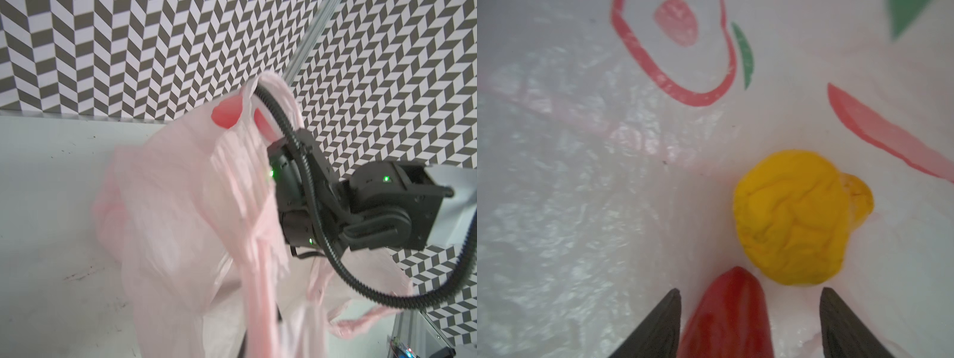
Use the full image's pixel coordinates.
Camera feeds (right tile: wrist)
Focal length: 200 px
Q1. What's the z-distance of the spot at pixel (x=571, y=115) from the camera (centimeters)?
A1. The depth is 11.1 cm.

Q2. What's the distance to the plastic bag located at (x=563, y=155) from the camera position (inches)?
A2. Estimated at 4.3 in.

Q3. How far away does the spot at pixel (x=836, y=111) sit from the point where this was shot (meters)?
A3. It's 0.144 m away.

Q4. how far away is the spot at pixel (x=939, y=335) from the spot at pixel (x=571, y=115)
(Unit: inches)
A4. roughly 12.3 in

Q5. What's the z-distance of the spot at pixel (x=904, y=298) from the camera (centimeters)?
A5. It's 14.5 cm away.

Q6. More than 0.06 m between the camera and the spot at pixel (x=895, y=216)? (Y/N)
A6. Y.

